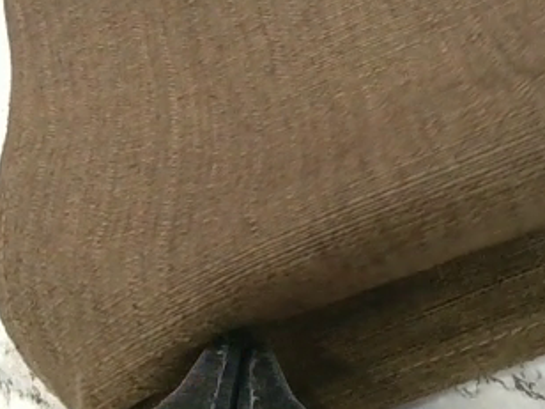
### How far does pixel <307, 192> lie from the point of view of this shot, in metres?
Looks like 0.139 m.

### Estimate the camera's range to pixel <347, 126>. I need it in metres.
0.147 m, roughly.

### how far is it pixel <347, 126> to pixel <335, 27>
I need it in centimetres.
About 2.7 cm, straight-line.

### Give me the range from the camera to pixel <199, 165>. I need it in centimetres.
15.7 cm, roughly.

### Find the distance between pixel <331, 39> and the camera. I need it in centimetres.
15.9 cm or so.

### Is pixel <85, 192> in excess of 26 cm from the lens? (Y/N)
N

